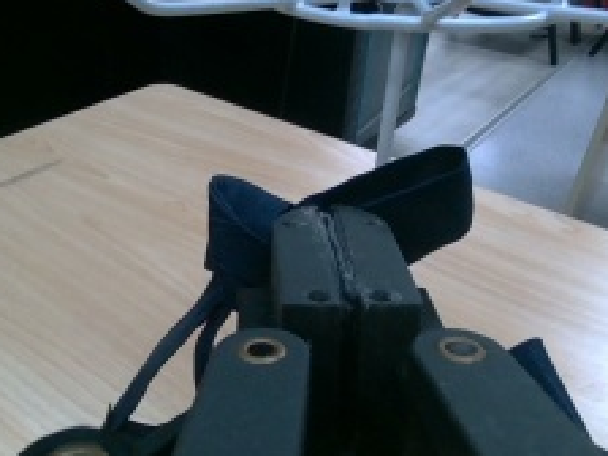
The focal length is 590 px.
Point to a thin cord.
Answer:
(166,356)

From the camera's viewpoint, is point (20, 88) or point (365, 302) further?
point (20, 88)

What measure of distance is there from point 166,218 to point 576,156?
198.1cm

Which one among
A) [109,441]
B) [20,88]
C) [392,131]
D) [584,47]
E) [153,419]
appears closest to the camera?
[109,441]

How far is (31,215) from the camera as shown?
1.387 ft

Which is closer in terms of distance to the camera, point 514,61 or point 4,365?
point 4,365

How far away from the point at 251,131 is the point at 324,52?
3.153 feet

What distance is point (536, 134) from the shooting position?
2.239m

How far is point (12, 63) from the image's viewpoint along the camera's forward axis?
1063 millimetres

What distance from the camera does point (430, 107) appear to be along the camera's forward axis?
2.389m

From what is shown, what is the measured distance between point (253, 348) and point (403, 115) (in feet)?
6.883

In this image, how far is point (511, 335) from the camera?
361 mm

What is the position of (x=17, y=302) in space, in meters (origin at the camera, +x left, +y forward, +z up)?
(0.173, 0.346, -0.045)

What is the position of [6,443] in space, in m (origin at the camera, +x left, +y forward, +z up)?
(0.139, 0.267, -0.101)

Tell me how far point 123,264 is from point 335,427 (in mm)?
323

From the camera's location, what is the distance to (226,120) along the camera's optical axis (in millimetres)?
592

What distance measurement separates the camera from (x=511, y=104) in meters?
2.475

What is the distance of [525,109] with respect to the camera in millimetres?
2427
